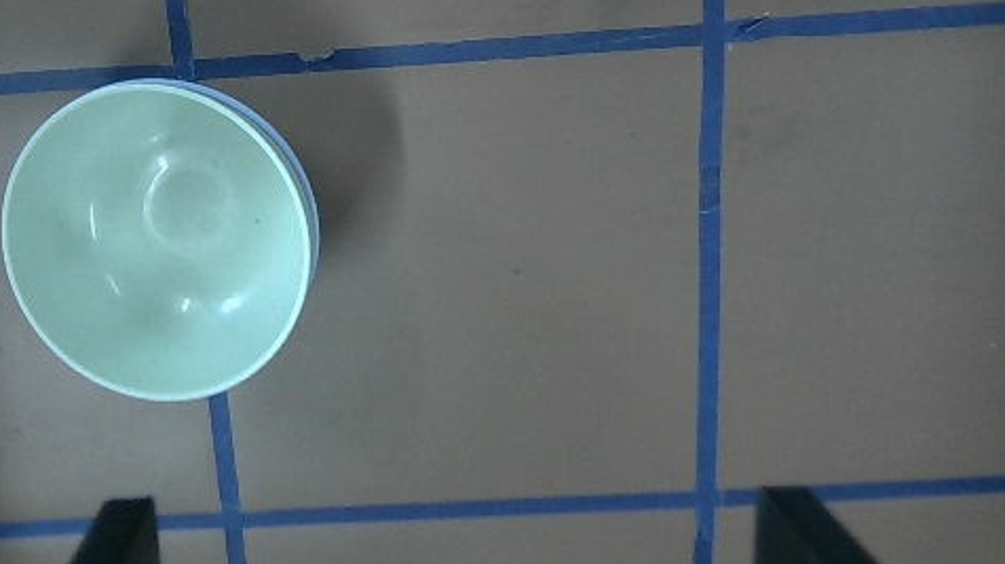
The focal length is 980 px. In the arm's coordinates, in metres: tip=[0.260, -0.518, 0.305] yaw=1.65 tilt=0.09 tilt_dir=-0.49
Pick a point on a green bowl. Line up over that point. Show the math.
Green bowl: at (159, 212)
Going straight down, the gripper lands at: (437, 173)
Gap right in the image ~ -0.132 m
Gap up in the image ~ -0.016 m
Image right, in the arm's axes = (cos(yaw), sin(yaw)) = (cos(1.65), sin(1.65)) = (-0.079, 0.997)
Image up, in the arm's axes = (-sin(yaw), cos(yaw)) = (-0.997, -0.079)
Move = gap right * image right + gap up * image up = -0.132 * (-0.079, 0.997) + (-0.016) * (-0.997, -0.079) = (0.026, -0.130) m
New position = tip + move = (0.260, -0.518) + (0.026, -0.130) = (0.286, -0.648) m
Distance to move = sqrt(0.026**2 + (-0.130)**2) = 0.133 m
Already lined up (within 0.02 m)? 0.133 >= 0.02, so no
